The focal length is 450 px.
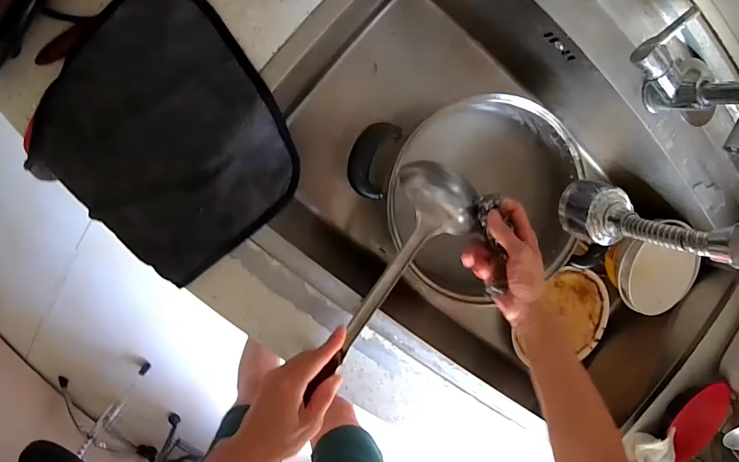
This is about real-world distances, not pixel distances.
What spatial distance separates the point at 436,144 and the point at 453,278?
0.661ft

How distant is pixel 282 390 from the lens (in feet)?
1.236

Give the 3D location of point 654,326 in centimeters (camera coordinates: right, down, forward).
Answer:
(53.9, 19.1, 71.7)

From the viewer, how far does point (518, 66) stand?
566 mm

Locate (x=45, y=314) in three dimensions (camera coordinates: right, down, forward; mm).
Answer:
(-1120, 300, 1227)

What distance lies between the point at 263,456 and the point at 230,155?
0.916 ft

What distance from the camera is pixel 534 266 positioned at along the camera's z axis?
0.444m

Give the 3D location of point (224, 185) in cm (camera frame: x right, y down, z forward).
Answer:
(-13.8, -4.2, 40.8)

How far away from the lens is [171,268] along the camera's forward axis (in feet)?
1.375

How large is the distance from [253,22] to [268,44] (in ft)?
0.091

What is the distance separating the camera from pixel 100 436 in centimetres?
109.3

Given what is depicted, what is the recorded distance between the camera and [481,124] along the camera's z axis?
1.940 ft

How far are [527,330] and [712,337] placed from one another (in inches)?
14.08

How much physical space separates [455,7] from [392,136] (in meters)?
0.213

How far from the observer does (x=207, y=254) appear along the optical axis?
420 millimetres

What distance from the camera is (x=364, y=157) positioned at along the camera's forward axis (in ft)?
1.572

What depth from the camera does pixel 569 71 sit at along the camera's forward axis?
0.490 metres
